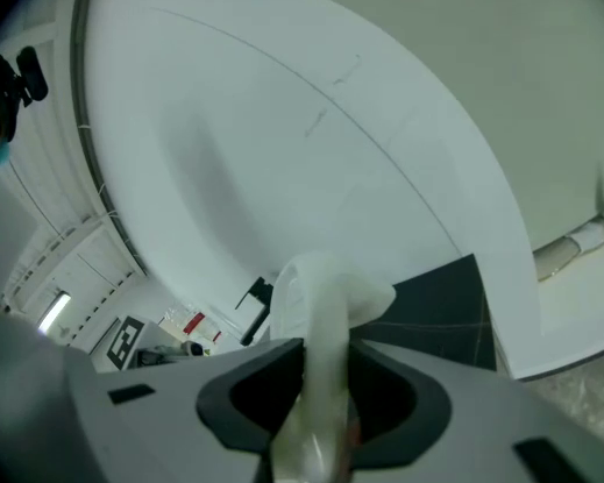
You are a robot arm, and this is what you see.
Camera distance of the point at (243, 326), in inches?
41.0
does the point at (379, 167) sit further than 15 in away from the lens
Yes or no?
no
The point at (478, 167) is how far from the camera, in inches?
4.7
Is the point at (471, 176) more than 4 in from where the picture was taken? Yes or no?
yes
Which lies at a shorter distance from the camera: the point at (326, 176) or the point at (205, 153)?
point at (326, 176)
Checking: how far is the point at (254, 94) from my camera right now, in inches?
8.1
